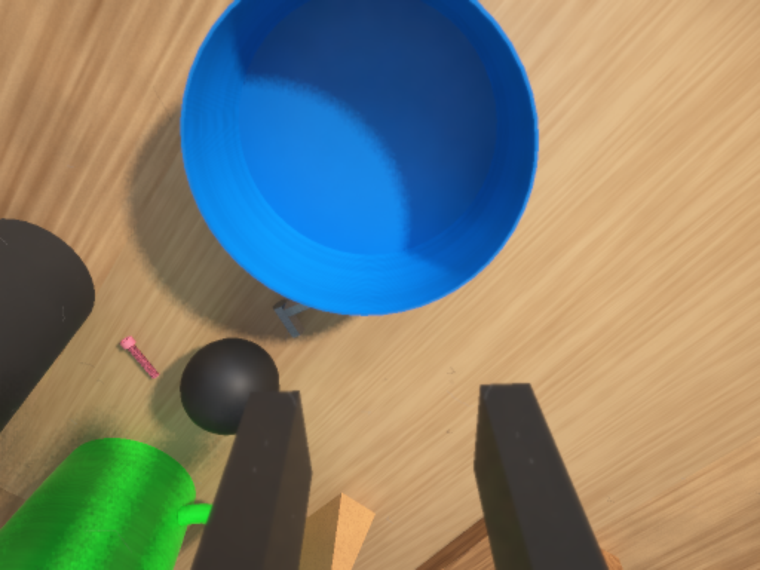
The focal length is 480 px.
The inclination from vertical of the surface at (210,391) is 55°.
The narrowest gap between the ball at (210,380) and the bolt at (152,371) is 1.1 inches.
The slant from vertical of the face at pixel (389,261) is 11°.
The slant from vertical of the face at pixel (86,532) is 3°.
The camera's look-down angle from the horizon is 61°.
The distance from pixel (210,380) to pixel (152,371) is 2.3 inches.
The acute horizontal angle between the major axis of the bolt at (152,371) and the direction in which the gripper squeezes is 68°.
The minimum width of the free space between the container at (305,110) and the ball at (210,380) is 2.0 inches.
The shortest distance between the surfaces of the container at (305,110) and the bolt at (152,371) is 3.9 inches.
